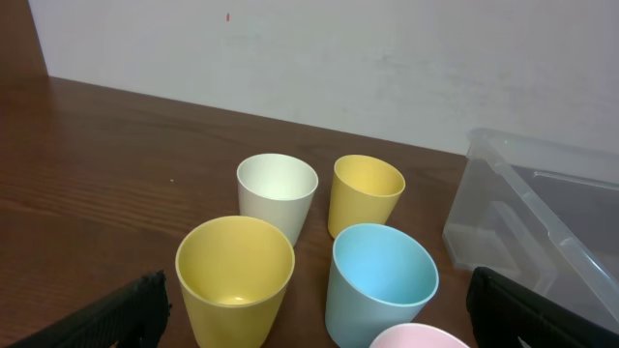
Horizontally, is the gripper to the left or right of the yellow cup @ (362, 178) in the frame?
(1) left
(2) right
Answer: (1)
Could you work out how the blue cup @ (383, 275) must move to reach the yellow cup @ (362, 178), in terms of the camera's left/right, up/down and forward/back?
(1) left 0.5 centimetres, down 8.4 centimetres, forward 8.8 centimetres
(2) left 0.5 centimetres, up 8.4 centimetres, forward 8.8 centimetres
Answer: (2)
